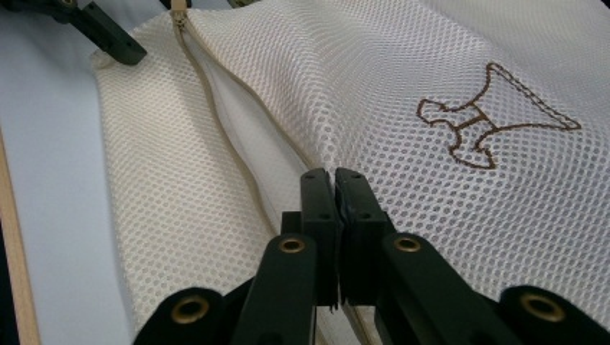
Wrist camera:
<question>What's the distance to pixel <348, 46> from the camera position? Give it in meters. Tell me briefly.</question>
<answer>Depth: 0.219 m.</answer>
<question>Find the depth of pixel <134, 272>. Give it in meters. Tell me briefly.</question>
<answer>It's roughly 0.157 m from the lens.</answer>
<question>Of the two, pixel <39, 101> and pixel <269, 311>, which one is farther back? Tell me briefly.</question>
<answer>Pixel <39, 101> is further away.</answer>
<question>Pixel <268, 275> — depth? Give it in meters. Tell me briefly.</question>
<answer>I'd say 0.062 m.</answer>
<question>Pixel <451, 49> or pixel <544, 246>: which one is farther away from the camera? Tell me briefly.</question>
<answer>Pixel <451, 49>, I'd say.</answer>
